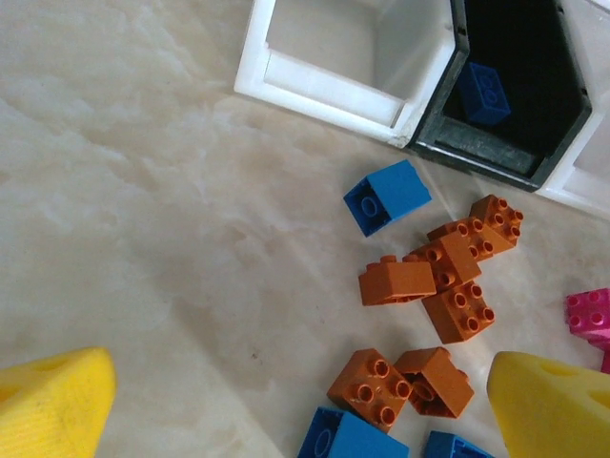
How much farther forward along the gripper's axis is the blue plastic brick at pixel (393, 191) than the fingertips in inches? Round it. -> 6 inches.
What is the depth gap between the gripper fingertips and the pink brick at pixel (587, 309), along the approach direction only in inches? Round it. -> 6 inches.
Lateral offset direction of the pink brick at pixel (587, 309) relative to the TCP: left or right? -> Right.
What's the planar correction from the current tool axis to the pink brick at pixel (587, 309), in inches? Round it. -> Right by 9 inches, down by 4 inches.
